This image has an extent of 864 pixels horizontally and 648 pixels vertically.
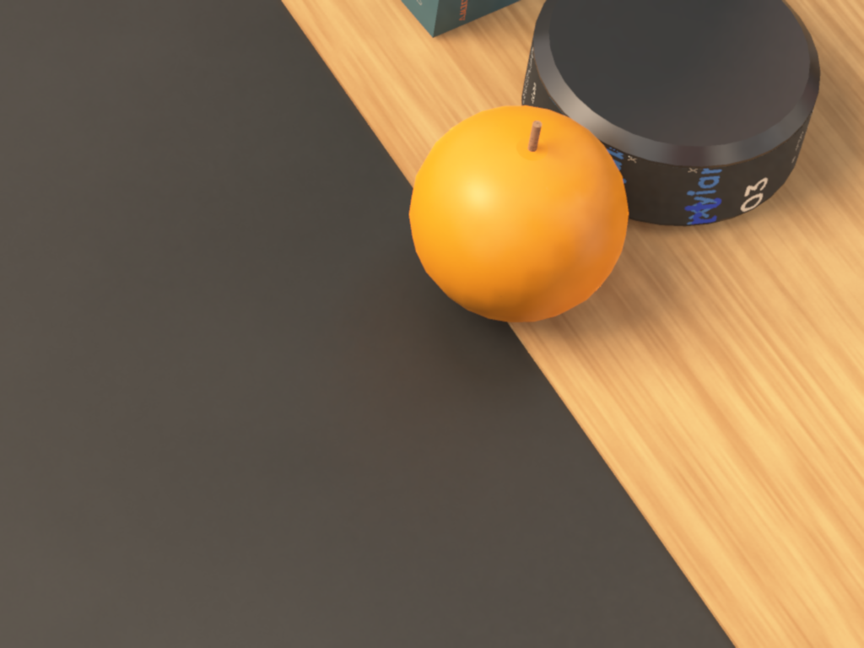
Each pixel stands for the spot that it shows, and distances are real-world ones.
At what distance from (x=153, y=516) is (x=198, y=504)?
13 millimetres

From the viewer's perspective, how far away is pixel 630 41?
0.856 meters

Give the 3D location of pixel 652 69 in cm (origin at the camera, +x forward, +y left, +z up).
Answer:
(85.0, -6.4, 7.4)

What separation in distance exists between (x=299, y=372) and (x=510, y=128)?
9.0 centimetres

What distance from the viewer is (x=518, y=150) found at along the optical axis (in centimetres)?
79.8

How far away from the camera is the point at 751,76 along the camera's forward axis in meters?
0.853

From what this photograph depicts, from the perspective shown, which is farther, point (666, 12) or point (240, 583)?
point (666, 12)

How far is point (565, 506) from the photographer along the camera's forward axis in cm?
79.8

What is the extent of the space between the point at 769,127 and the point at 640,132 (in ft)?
0.124

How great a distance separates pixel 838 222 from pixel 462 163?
0.132m

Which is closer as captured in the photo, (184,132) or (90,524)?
(90,524)

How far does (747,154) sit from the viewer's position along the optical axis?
0.838m

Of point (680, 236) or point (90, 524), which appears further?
point (680, 236)

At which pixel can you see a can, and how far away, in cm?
[682, 97], 84.5 cm

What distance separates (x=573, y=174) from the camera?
79.7 cm

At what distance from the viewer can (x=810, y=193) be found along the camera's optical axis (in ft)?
2.869

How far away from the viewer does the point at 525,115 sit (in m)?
0.809

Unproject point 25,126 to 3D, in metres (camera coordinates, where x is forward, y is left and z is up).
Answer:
(0.859, 0.119, 0.058)
